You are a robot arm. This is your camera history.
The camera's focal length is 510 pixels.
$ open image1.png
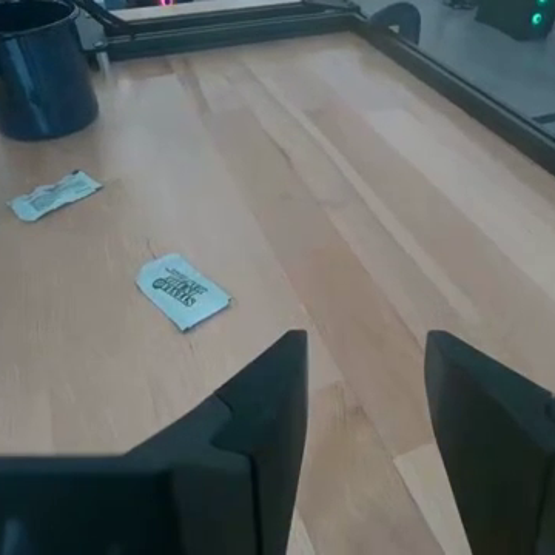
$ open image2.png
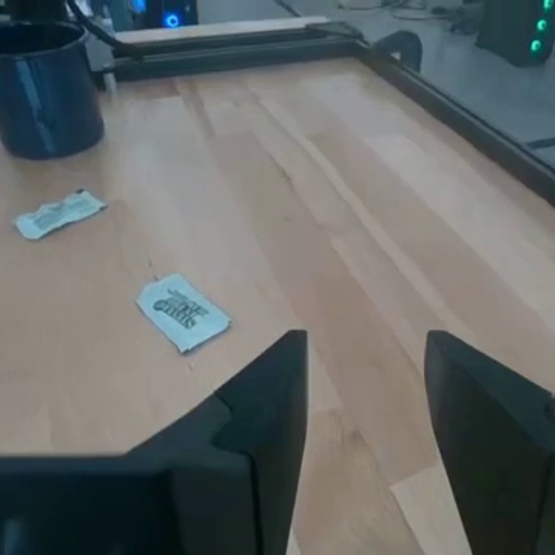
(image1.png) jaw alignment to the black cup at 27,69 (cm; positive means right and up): (-24.7, 7.1)
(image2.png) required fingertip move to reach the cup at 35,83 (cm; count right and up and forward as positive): (-24.4, 6.1, 32.7)
